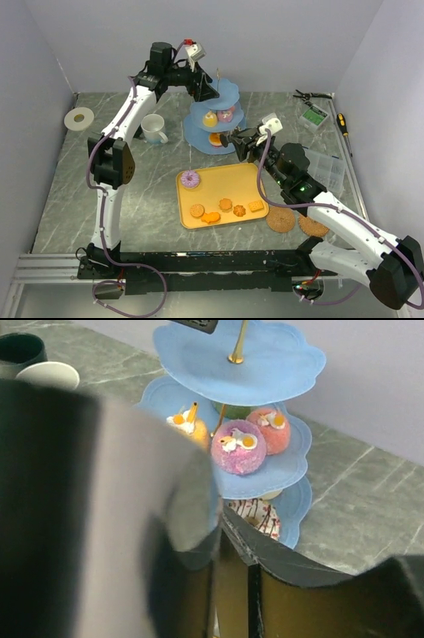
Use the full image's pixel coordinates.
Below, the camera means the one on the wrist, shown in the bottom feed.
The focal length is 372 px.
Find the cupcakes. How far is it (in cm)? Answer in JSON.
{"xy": [239, 451], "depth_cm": 36.0}
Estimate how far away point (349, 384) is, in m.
0.536
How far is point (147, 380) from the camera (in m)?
0.647
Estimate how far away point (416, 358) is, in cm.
46.9
